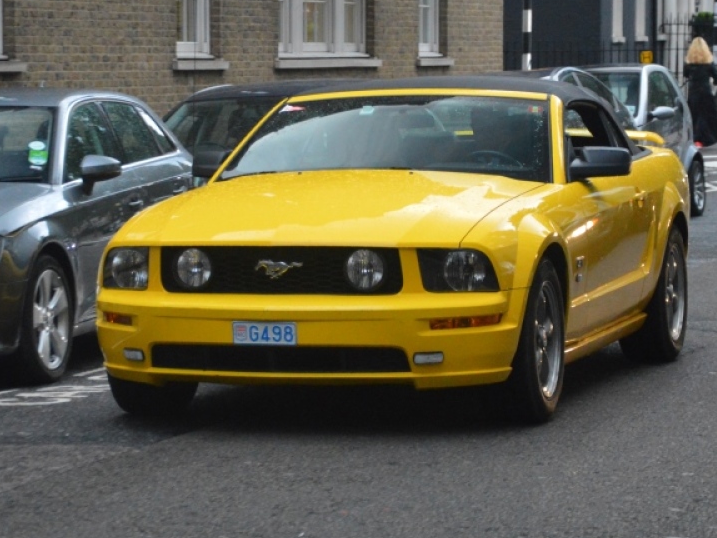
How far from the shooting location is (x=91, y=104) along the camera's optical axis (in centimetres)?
1166

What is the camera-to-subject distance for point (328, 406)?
8955mm

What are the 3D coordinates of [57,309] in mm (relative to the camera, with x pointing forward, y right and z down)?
(10273, -1489, 201)

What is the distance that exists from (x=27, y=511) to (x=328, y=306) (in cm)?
162

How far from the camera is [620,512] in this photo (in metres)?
6.74

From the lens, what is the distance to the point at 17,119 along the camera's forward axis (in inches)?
433

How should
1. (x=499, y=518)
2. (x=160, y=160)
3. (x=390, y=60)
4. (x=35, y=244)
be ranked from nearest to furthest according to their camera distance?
(x=499, y=518), (x=35, y=244), (x=160, y=160), (x=390, y=60)

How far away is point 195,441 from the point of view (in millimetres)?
8083

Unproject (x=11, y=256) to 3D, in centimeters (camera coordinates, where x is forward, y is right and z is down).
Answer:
(976, -163, -6)

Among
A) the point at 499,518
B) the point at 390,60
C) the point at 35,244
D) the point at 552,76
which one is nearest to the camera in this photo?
the point at 499,518

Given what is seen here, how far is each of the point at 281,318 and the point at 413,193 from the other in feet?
3.03

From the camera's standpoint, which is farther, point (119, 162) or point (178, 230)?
point (119, 162)

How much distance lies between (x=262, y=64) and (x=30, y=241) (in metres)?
14.9

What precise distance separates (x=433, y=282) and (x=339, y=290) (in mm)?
360

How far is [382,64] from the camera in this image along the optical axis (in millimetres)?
27682

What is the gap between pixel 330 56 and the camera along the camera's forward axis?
26445 mm

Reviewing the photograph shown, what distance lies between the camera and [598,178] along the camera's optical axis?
9692 mm

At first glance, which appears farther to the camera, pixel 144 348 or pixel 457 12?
pixel 457 12

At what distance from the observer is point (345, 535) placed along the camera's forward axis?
6.37m

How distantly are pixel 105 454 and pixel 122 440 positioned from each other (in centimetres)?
34

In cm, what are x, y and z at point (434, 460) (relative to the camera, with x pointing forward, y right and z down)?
(765, 28, 70)

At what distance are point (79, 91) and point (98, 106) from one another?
0.45 feet

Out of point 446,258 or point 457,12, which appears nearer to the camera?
point 446,258
